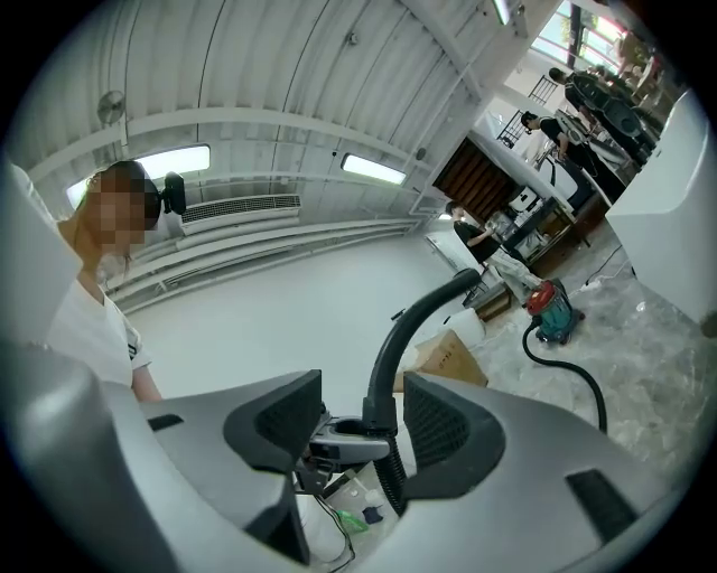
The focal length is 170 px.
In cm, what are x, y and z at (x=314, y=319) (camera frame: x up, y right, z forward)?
(-36.8, -55.3, 196.3)

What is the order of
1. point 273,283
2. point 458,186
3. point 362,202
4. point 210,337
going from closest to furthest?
1. point 210,337
2. point 273,283
3. point 362,202
4. point 458,186

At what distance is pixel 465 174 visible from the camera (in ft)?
9.88

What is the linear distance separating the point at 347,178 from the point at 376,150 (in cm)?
60.9

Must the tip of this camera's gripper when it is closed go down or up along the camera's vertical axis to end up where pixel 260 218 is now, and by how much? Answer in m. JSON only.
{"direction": "up", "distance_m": 0.839}

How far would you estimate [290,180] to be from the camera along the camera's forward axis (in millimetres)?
1693

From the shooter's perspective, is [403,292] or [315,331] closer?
[315,331]

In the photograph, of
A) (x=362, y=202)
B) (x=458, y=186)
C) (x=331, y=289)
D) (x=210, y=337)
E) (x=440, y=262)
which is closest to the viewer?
(x=210, y=337)

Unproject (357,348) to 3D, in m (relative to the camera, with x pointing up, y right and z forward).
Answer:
(-0.721, -0.032, 1.969)

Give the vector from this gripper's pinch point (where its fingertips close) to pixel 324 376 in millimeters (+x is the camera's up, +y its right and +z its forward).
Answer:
(-864, -371, 1525)

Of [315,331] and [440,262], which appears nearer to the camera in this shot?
[315,331]

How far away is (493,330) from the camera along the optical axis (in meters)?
2.06

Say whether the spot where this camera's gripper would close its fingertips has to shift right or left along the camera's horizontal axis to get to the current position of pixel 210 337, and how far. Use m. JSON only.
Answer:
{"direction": "left", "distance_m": 1.523}

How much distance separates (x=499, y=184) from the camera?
3.06 meters

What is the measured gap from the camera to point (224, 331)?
1.45 metres

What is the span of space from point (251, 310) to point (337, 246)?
1.74 m

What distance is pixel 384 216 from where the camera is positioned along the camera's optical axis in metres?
3.41

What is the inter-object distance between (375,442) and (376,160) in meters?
2.87

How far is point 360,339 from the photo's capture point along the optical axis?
80.61 inches

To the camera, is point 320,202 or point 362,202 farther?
point 362,202

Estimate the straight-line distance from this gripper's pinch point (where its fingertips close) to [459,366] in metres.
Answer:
1.51

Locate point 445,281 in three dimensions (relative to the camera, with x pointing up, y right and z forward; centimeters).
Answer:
(16.9, 196.7, 369.6)

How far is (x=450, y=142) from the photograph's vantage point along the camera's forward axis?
89.40 inches

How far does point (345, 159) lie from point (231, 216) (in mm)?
1301

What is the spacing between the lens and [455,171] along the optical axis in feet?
9.90

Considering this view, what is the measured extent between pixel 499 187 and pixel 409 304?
12.632ft

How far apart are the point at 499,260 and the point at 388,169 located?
1.88 metres
